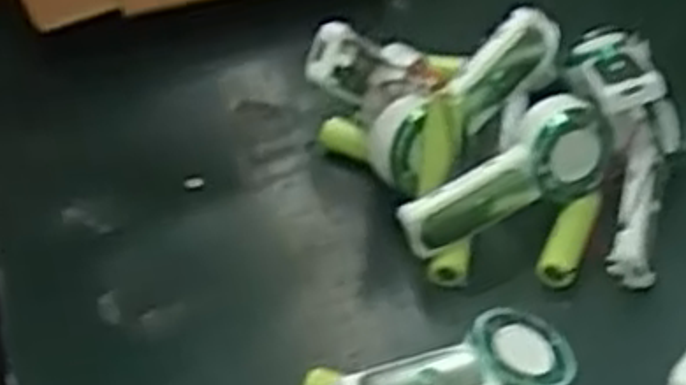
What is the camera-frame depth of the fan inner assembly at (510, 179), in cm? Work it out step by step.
Edges: (400, 227), (603, 125)
Actual span across the line of sight ≈ 9.2 cm
Span in the image = sqrt((603 - 400)^2 + (227 - 125)^2) = 227 px
Focal length ≈ 1160 px
Depth = focal length * actual span / span in the image = 1160 * 9.2 / 227 = 47.0 cm
